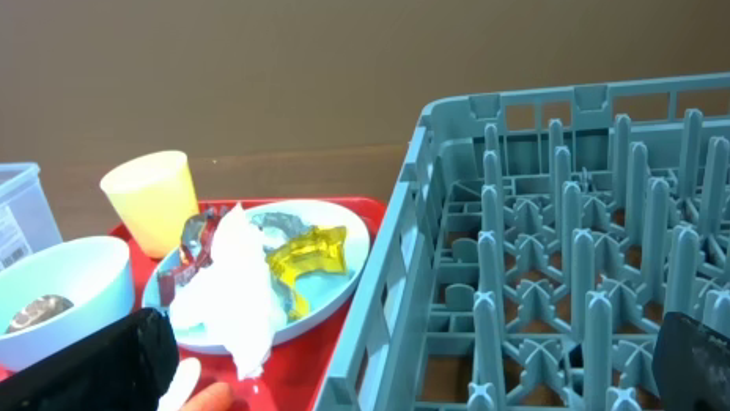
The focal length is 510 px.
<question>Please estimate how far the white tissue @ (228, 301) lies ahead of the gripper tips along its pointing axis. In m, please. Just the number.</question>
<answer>0.192</answer>
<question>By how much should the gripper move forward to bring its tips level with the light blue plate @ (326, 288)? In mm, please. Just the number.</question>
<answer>234</answer>
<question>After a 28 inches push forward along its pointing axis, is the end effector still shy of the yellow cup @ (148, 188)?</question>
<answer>No.</answer>
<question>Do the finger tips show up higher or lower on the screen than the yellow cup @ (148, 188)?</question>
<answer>Lower.</answer>
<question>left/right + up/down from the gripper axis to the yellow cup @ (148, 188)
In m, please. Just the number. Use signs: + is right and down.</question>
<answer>(-0.230, 0.144)</answer>
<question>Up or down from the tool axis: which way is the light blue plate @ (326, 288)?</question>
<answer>down</answer>
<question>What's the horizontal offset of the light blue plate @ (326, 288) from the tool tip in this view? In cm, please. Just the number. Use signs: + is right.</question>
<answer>-6.5</answer>
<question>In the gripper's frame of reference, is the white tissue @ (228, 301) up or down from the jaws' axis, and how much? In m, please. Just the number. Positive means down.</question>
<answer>0.162</answer>
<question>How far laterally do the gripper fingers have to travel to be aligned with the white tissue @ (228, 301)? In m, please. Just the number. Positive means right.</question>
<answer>-0.122</answer>
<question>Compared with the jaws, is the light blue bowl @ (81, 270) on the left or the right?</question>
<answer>left</answer>
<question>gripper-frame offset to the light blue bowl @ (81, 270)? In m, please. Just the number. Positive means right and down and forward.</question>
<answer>(-0.279, 0.199, 0.271)</answer>
